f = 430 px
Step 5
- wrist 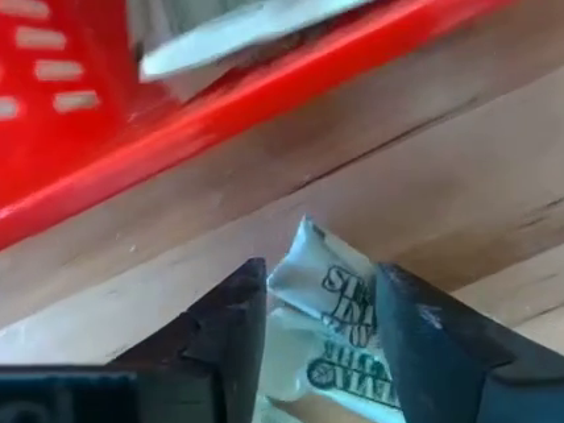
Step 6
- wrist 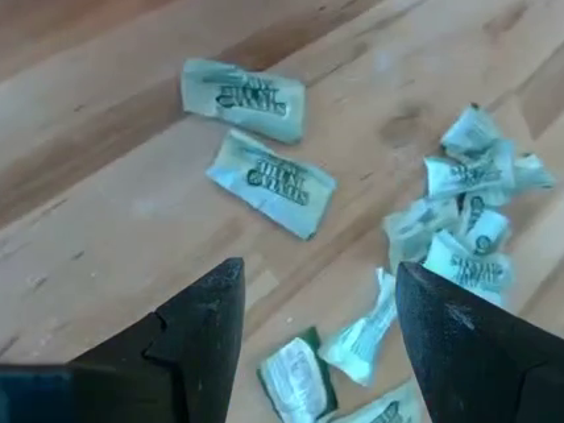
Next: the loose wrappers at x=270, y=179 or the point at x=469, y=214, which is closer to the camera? The loose wrappers at x=270, y=179 is nearer the lens.
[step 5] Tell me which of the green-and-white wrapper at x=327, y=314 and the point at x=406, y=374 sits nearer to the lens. It looks like the point at x=406, y=374 is nearer.
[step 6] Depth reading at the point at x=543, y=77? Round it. Around 0.30 m.
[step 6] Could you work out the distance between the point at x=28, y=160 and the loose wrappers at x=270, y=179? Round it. It's about 0.10 m.
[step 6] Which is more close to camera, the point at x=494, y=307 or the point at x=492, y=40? The point at x=494, y=307 is the nearer one.
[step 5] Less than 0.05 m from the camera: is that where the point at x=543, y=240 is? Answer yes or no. no
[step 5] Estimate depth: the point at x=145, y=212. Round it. Around 0.11 m.
